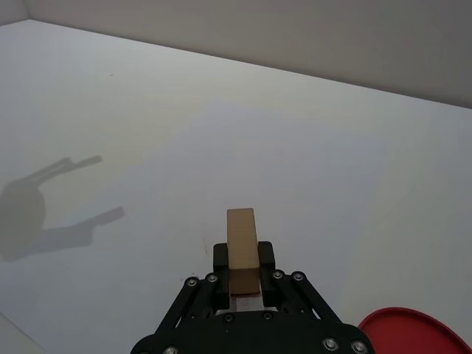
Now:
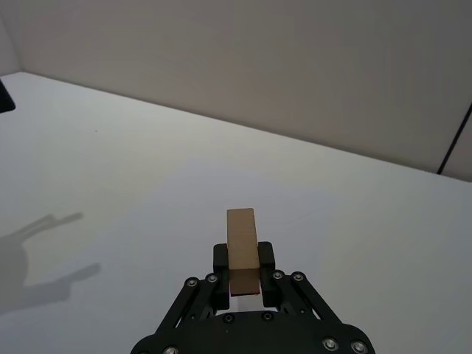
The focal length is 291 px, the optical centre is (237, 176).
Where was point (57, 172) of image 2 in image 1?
[70, 116]
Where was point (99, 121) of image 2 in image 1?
[112, 65]
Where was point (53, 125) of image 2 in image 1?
[64, 70]
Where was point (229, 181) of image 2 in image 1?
[259, 122]
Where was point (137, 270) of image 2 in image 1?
[163, 213]
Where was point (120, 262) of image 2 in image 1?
[144, 205]
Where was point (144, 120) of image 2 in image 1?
[161, 63]
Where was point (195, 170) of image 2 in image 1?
[220, 112]
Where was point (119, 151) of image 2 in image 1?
[136, 94]
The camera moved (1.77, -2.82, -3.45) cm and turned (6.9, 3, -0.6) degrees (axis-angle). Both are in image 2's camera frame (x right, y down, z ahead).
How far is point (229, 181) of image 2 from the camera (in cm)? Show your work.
Same point in image 1: (259, 122)
Lens distortion: small
Corrected for the turn = (259, 122) rotated by (-6.9, -3, 0.6) degrees = (244, 158)
Parallax in y = 158 - 181 = -23 px
Pixels from centre = 158 - 176 = -18 px
Depth = (focal length · move down - pixels from centre · move ahead) / parallax = (291 · (-2.82) - (-18) · (-3.45)) / (-23) = (-820.62 - 62.1) / (-23) = -882.72 / (-23) = 38.4 cm
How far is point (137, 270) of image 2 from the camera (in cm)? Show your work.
Same point in image 1: (163, 213)
Lens distortion: small
Corrected for the turn = (163, 213) rotated by (-6.9, -3, 0.6) degrees = (144, 249)
Parallax in y = 249 - 270 = -21 px
Pixels from centre = 249 - 176 = 73 px
Depth = (focal length · move down - pixels from centre · move ahead) / parallax = (291 · (-2.82) - 73 · (-3.45)) / (-21) = (-820.62 - (-251.85)) / (-21) = -568.77 / (-21) = 27.1 cm
